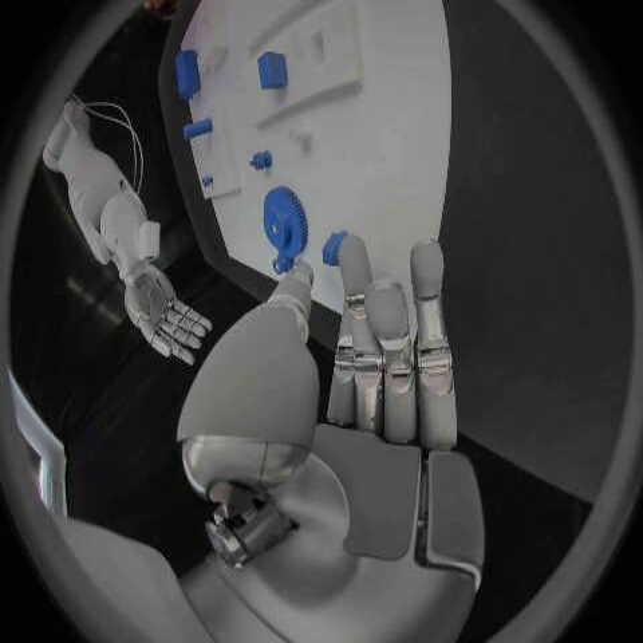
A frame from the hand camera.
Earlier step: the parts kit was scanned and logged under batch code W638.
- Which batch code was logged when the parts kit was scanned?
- The batch code logged was W638.
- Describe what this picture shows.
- A grey and silver robot hand reaches toward a white surface holding several blue parts, with a white robot arm and hand off to the left.
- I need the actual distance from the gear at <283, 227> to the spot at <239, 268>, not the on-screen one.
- 254 mm
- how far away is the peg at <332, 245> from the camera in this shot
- 137 mm
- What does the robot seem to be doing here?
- It seems to be reaching for blue parts on a white board, perhaps to pick up or assemble them.
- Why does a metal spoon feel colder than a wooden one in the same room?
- Metal conducts heat away from your hand faster than wood does.
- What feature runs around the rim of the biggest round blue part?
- Small gear teeth
